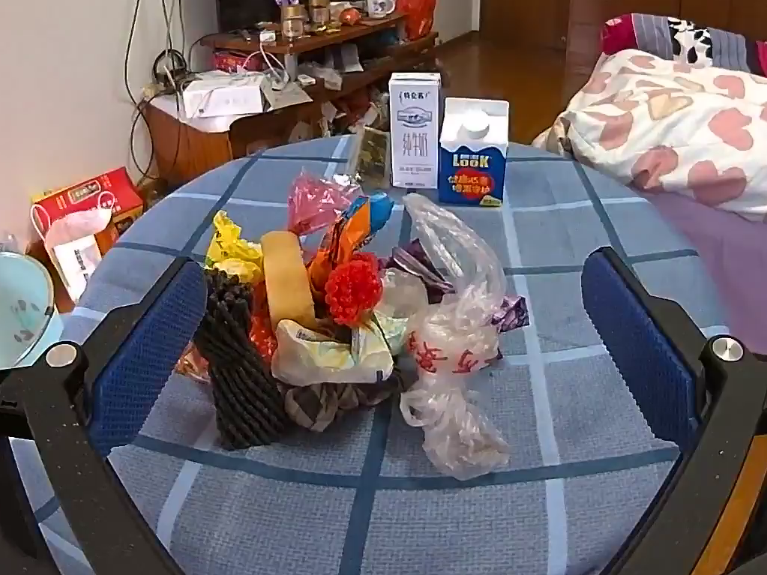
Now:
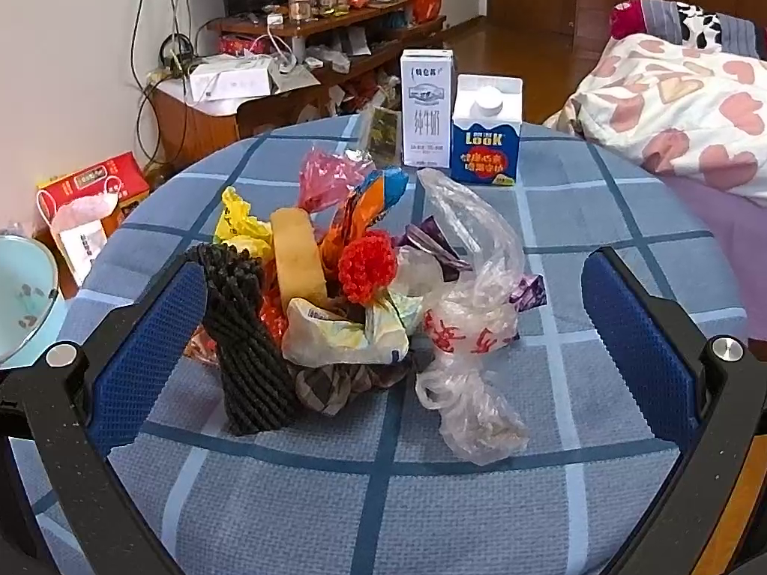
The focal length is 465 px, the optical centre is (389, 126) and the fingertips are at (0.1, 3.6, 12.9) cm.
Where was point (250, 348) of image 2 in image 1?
[240, 368]
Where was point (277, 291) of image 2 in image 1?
[266, 312]
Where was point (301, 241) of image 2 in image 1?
[290, 263]
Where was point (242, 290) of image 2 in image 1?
[232, 314]
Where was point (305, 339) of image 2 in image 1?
[293, 359]
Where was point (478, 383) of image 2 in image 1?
[460, 401]
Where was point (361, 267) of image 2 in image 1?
[347, 290]
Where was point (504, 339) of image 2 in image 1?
[486, 360]
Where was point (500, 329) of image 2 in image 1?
[481, 350]
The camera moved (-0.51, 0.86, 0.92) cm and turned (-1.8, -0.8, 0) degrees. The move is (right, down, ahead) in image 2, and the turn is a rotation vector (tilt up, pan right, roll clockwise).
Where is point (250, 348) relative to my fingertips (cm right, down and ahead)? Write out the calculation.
Match in image 1: (240, 368)
Lens distortion: too large to triangulate
Depth by eye: about 21.1 cm
Right of the camera: about -7.1 cm
Down from the camera: about 11.4 cm
Offset = (right, down, depth) - fingertips = (-7.1, 11.4, 21.1) - (0.1, 3.6, 12.9) = (-7.2, 7.8, 8.2) cm
Between the fingers? no
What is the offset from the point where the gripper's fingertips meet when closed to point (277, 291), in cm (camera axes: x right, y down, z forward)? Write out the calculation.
Match in image 1: (266, 312)
Lens distortion: too large to triangulate
Depth by eye: about 28.2 cm
Right of the camera: about -7.3 cm
Down from the camera: about 10.7 cm
Offset = (right, down, depth) - fingertips = (-7.3, 10.7, 28.2) - (0.1, 3.6, 12.9) = (-7.4, 7.1, 15.3) cm
Between the fingers? no
